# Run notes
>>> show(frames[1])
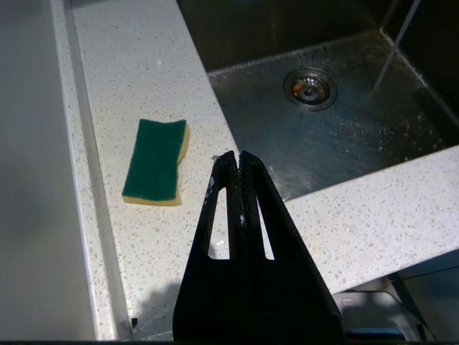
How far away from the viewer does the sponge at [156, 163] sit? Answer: 0.361 m
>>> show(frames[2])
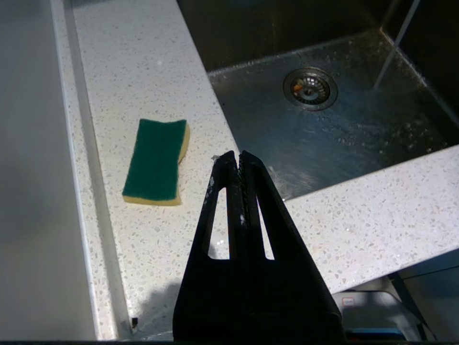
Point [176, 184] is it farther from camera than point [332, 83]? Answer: no
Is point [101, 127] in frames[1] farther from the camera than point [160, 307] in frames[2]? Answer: yes
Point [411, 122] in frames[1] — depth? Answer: 0.641 m
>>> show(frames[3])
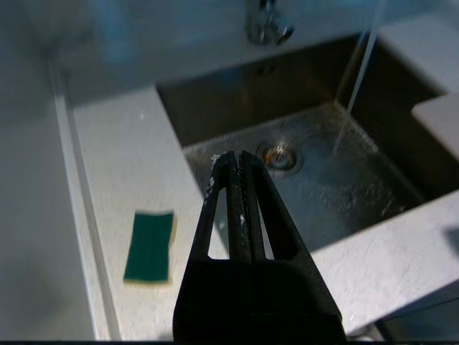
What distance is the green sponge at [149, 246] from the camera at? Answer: 0.425 m
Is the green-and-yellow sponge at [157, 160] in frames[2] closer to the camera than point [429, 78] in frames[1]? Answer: yes
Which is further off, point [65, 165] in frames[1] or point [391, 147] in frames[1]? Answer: point [391, 147] in frames[1]
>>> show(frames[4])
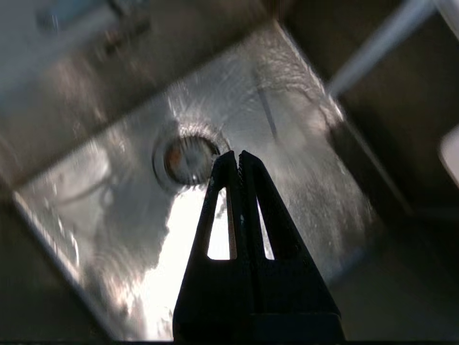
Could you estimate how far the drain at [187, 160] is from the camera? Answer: 0.466 m
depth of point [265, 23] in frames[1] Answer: 0.641 m
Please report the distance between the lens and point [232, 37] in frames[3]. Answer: 0.704 m
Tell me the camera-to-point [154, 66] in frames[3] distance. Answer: 0.657 m
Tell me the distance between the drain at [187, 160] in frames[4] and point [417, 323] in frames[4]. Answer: 0.349 m
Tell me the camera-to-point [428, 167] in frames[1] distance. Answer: 0.356 m
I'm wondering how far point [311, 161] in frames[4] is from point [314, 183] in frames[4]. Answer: 0.034 m
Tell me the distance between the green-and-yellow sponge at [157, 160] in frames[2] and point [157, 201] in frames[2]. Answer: 0.055 m
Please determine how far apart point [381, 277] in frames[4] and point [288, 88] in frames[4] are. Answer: 0.303 m
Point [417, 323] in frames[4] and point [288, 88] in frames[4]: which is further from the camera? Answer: point [288, 88] in frames[4]
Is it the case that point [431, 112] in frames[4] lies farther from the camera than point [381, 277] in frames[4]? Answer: no
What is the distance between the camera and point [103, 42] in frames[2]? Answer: 0.470 m
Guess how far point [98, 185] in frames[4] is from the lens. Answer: 0.440 m
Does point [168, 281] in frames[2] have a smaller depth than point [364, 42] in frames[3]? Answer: yes
